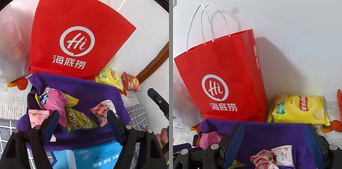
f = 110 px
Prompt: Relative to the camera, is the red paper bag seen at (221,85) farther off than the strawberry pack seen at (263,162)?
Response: yep

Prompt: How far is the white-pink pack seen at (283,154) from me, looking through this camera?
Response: 21.4 centimeters

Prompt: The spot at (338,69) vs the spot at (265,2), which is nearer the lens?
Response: the spot at (265,2)

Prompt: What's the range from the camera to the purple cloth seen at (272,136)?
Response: 27.9 centimeters

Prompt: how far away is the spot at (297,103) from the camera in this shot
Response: 31.9 centimeters

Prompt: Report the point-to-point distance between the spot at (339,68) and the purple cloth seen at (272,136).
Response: 30.9 centimeters

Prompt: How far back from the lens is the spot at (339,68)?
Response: 29.5 centimeters

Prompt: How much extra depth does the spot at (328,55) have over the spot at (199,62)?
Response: 4.2 centimeters

